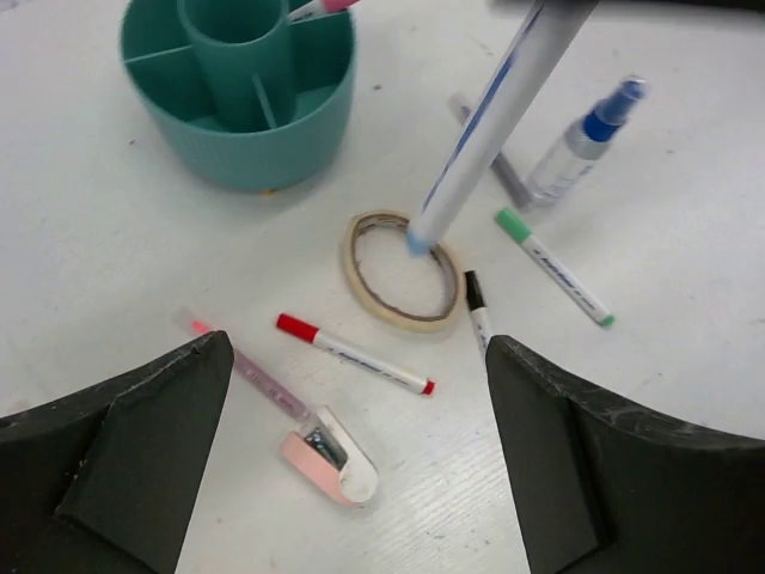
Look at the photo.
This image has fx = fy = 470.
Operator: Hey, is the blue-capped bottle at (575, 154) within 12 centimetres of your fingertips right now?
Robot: No
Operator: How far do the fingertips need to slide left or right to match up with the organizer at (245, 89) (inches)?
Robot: 3.1 inches to the left
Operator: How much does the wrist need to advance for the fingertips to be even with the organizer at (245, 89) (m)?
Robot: 0.209 metres
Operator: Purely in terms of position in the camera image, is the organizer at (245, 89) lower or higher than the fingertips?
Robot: Higher
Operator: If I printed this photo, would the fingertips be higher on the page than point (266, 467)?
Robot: Yes
